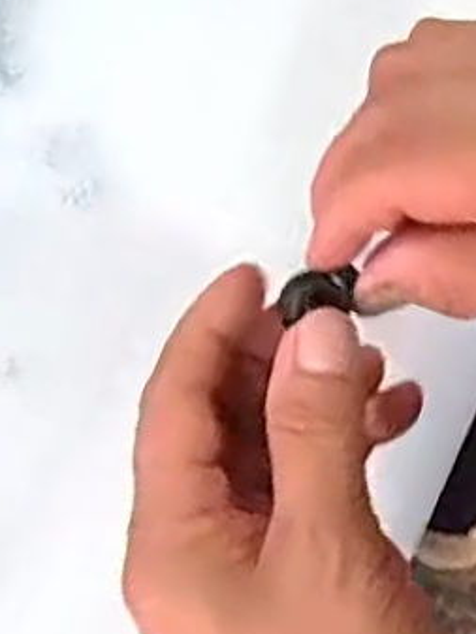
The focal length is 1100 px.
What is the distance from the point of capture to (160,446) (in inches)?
10.43

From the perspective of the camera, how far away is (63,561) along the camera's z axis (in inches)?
14.96

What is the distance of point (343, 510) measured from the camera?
24.6cm

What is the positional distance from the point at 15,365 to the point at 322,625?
0.642 feet

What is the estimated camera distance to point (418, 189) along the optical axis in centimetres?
24.0

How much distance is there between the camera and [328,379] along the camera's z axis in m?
0.26

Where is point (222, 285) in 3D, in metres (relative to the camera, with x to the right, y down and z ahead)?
(-0.004, -0.009, 0.289)

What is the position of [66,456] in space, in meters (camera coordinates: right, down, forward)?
(-0.058, 0.046, 0.391)

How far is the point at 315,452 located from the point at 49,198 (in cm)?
20.5

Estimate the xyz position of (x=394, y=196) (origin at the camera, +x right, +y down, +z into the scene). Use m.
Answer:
(0.035, -0.027, 0.242)

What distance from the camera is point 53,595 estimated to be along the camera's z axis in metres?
0.38

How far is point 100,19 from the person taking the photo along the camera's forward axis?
449 millimetres

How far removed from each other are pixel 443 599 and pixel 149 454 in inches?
25.10

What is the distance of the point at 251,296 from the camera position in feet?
0.95

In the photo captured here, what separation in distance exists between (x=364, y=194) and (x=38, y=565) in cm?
19.4

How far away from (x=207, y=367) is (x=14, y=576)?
14.0cm

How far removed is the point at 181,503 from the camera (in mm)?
256
